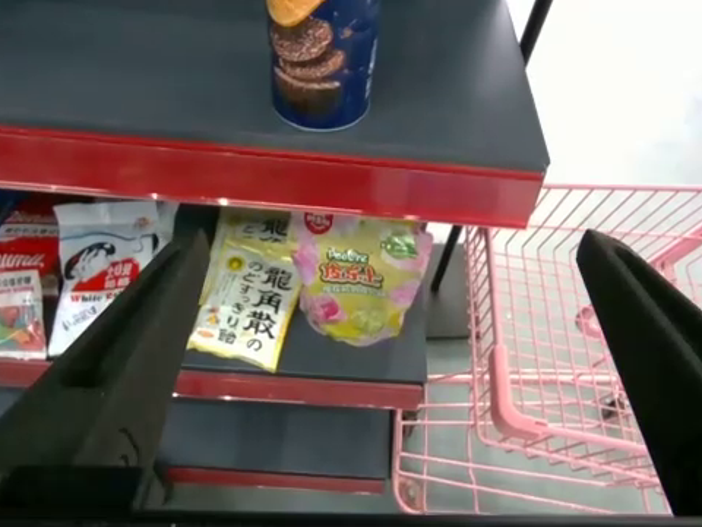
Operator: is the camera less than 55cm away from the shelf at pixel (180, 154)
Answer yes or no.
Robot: Yes.
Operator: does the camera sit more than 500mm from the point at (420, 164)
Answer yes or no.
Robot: No.
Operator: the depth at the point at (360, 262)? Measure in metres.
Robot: 0.572
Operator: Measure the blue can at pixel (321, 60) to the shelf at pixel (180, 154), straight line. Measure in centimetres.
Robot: 10.6
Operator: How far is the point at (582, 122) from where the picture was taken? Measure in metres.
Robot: 1.846
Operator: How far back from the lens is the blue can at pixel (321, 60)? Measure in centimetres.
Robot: 26.4
